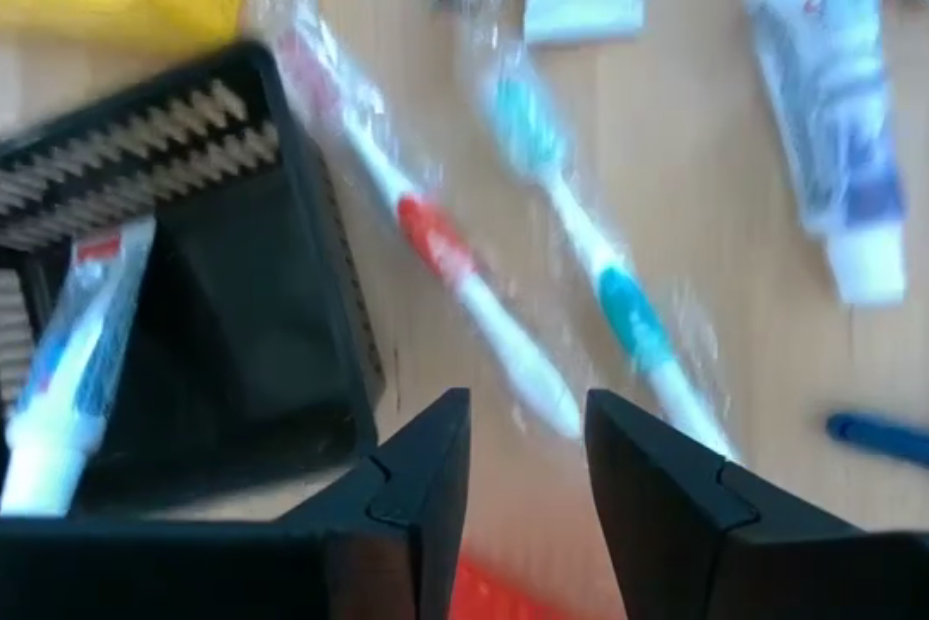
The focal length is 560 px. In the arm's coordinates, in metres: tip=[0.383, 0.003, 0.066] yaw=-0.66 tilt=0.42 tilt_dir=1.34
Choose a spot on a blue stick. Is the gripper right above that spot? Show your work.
Blue stick: pixel (926, 450)
Spot straight below the gripper: (548, 381)
Offset right in the picture: about 0.104 m
Offset up in the picture: about -0.018 m
Picture right, in the arm's axes = (cos(yaw), sin(yaw)) = (cos(-0.66), sin(-0.66)) = (0.790, -0.613)
Picture up, in the arm's axes = (-sin(yaw), cos(yaw)) = (0.613, 0.790)
Move = offset right * picture right + offset up * picture up = 0.104 * (0.790, -0.613) + (-0.018) * (0.613, 0.790) = (0.071, -0.078) m
New position = tip + move = (0.383, 0.003) + (0.071, -0.078) = (0.454, -0.075) m
Length of the move = sqrt(0.071^2 + (-0.078)^2) = 0.105 m
Lined up (within 0.02 m)? 0.105 >= 0.02, so no
